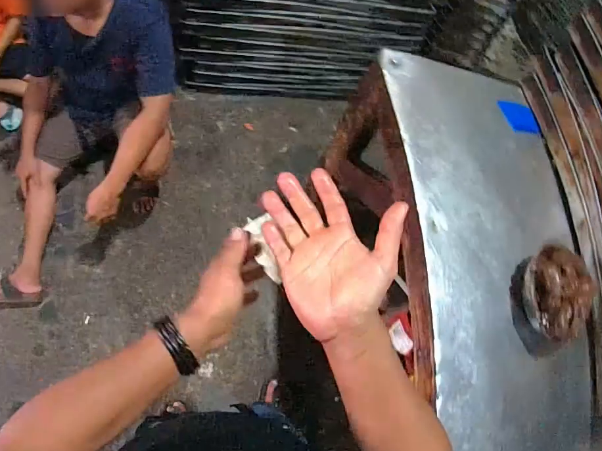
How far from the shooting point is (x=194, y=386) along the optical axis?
116.6cm

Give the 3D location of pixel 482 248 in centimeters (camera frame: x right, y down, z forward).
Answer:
(33.3, 3.6, 67.8)

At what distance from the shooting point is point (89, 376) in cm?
28.6

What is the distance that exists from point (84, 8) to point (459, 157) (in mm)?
920

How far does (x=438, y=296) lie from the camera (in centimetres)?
62.2

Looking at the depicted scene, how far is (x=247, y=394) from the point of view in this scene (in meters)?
1.271

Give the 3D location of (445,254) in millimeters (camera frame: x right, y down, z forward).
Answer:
(247, 45, 653)

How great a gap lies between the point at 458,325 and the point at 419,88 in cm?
47.1

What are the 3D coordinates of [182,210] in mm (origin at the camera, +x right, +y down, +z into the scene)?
(-434, -59, 1446)

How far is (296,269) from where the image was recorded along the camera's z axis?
0.376m

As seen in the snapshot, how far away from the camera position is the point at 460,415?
55.1 centimetres

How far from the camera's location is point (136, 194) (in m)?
1.299

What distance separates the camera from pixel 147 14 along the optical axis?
2.970 ft

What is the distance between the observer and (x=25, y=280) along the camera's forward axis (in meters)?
1.119

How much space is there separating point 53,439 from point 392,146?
70.6cm

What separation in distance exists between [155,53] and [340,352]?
0.903 meters

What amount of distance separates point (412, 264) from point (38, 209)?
110.6cm

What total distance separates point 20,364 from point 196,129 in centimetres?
110.9
